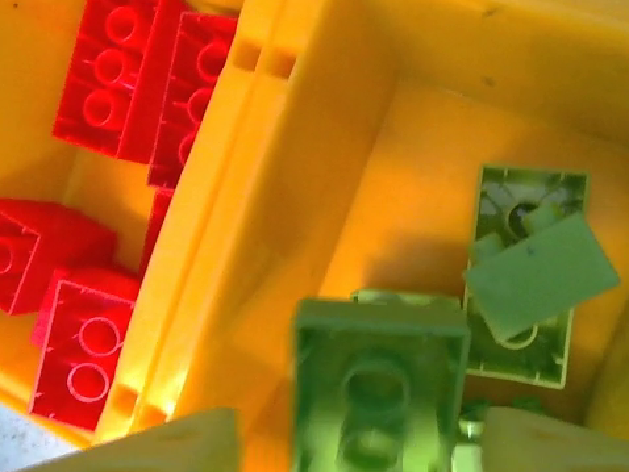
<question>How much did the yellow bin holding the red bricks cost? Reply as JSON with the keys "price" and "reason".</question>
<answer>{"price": null, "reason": "The photo doesn't show what the bin cost."}</answer>
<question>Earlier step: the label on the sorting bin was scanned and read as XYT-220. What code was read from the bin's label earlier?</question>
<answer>It was XYT-220.</answer>
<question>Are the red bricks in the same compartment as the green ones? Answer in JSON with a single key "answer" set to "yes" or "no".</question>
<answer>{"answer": "no"}</answer>
<question>What's the camera's distance to the lime green brick at [375, 421]? [centimetres] Digits only.</question>
<answer>9.4</answer>
<question>how much further is pixel [48, 263] than pixel [196, 199] from the cam
[centimetres] Digits only.</question>
<answer>6.5</answer>
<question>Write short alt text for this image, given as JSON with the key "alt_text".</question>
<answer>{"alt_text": "Close view of toy bricks sorted by colour in yellow bins, with red bricks on the left and green bricks on the right."}</answer>
